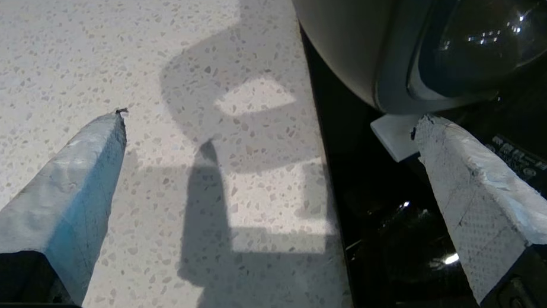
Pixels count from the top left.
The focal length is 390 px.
Operator: How far back from the lens is the counter at (36, 73), in cm? Format: JSON
Robot: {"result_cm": 22.7}
Operator: If you stretched a string from the counter at (36, 73) straight to pixel (172, 47), how long would it be, in cm? Format: JSON
Robot: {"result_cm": 8.8}
Operator: Quick one: depth of pixel (48, 57), in cm? Format: JSON
Robot: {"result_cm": 23.2}
Operator: Say whether pixel (248, 265) sits closer to the lens than pixel (300, 43) does. Format: JSON
Robot: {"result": true}
